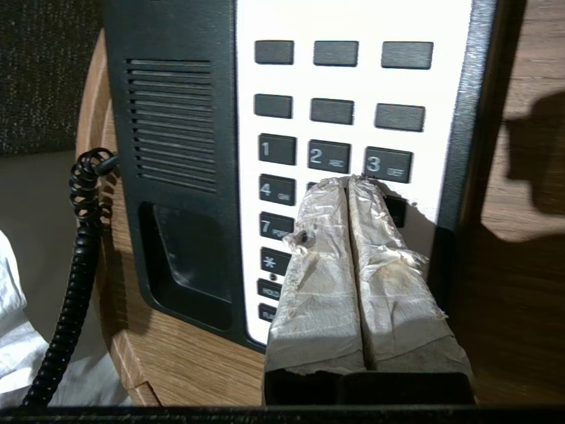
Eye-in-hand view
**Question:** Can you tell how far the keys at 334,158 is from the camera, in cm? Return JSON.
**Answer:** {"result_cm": 12.6}

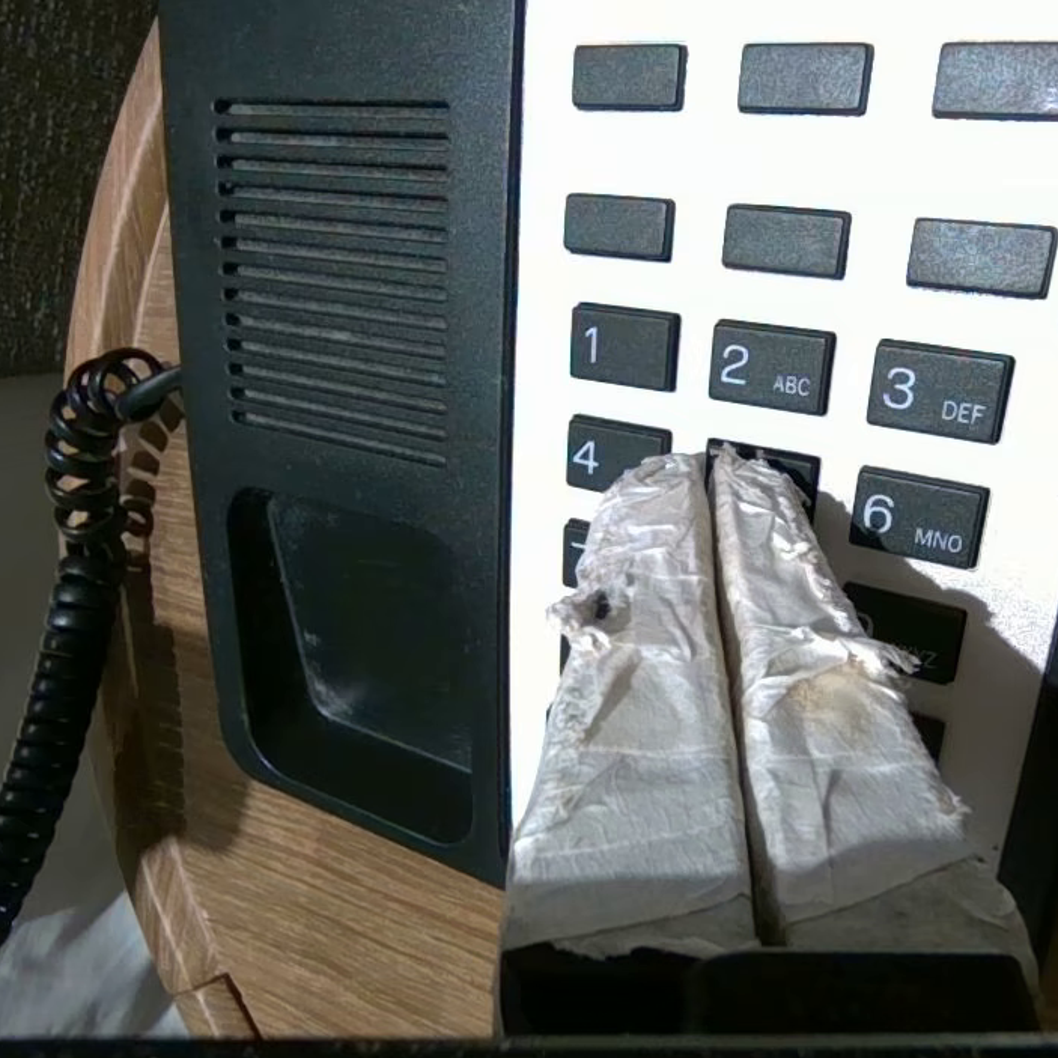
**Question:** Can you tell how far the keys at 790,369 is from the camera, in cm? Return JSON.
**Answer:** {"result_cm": 11.6}

